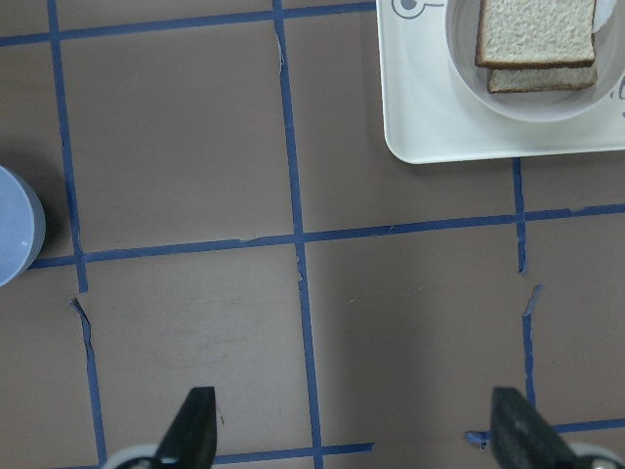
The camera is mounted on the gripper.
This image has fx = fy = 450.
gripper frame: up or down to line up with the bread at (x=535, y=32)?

It's up.

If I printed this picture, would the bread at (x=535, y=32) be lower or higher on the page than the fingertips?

The bread at (x=535, y=32) is higher in the picture.

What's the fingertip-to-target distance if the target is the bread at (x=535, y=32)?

Something like 430 millimeters.

